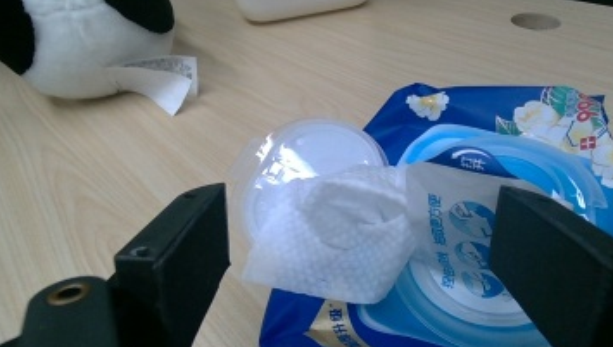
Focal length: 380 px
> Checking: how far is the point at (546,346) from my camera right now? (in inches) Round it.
5 in
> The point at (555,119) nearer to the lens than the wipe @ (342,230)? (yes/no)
no
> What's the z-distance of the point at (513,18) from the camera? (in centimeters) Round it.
41 cm
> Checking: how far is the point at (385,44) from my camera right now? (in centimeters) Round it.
38 cm
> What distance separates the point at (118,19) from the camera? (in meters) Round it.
0.31 m
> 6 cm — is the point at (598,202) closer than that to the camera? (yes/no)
no
